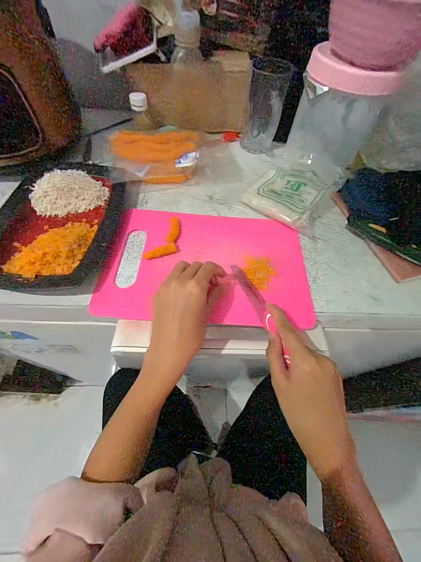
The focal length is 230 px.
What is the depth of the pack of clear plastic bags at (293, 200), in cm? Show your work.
Edges: (259, 179), (324, 211)
True span ≈ 12.4 cm
Apparent span = √((324 - 259)² + (211 - 179)²) = 72 px
Depth = focal length · true span / apparent span = 230 · 12.4 / 72 = 39.6 cm
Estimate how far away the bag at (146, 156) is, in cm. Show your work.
Edges: (103, 155), (198, 155)
True span ≈ 18.4 cm
Apparent span = 198 - 103 = 95 px
Depth = focal length · true span / apparent span = 230 · 18.4 / 95 = 44.5 cm
